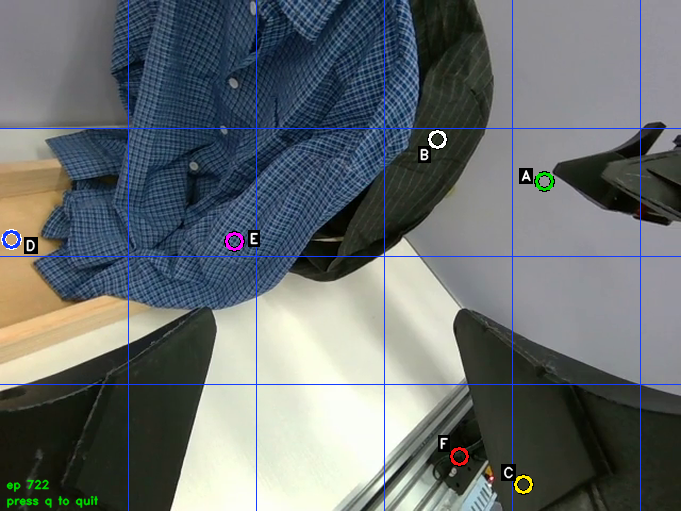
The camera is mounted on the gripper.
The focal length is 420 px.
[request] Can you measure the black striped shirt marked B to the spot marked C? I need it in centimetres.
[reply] 42.5 cm
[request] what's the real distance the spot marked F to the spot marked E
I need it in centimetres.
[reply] 48.3 cm
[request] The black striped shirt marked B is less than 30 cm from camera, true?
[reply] Nope
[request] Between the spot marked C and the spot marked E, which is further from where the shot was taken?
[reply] The spot marked E
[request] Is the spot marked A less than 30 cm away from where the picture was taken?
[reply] Nope
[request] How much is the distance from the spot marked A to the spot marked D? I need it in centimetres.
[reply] 87.2 cm
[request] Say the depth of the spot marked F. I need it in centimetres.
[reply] 64.2 cm
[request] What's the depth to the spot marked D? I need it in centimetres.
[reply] 50.8 cm
